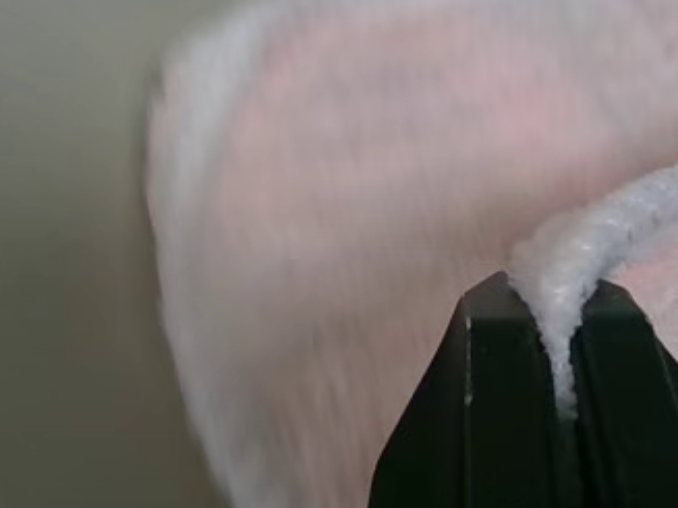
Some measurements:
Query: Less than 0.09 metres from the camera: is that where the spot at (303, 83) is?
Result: no
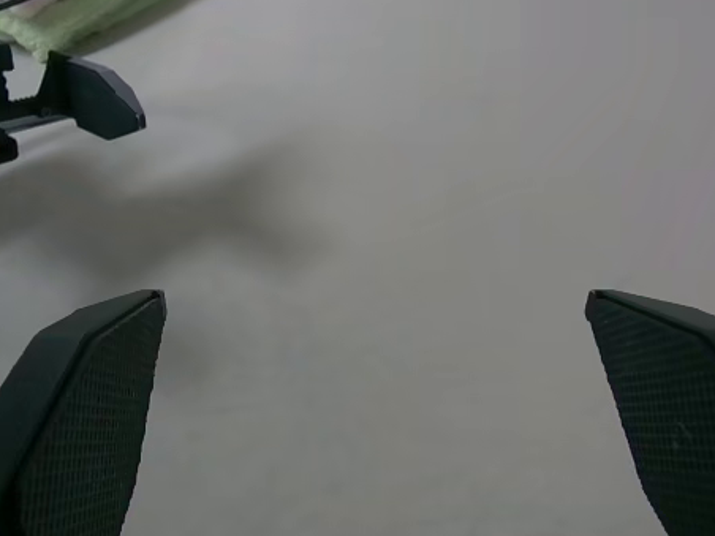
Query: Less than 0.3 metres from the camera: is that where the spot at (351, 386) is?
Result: yes
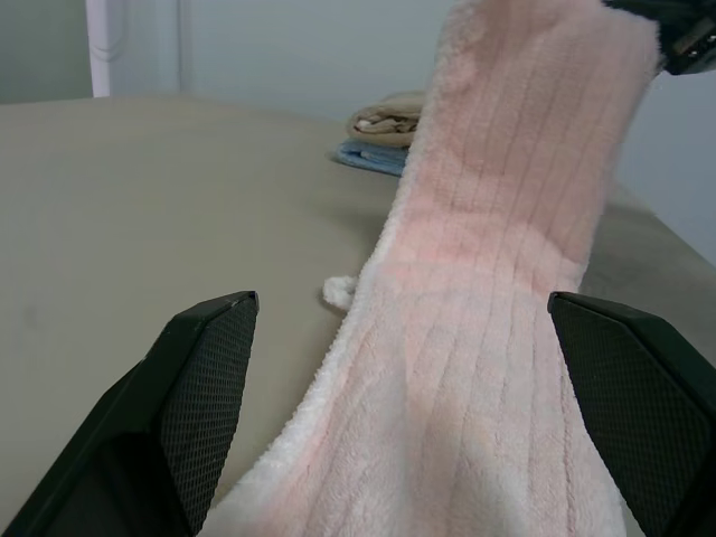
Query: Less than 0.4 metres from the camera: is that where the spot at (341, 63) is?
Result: no
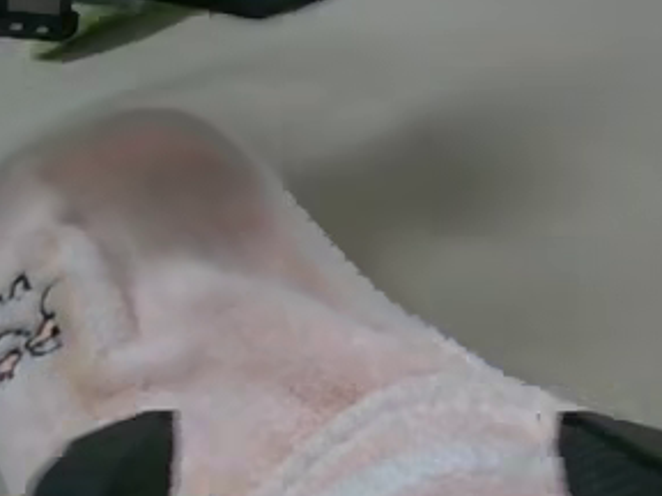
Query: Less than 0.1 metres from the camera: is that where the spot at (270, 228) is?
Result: no
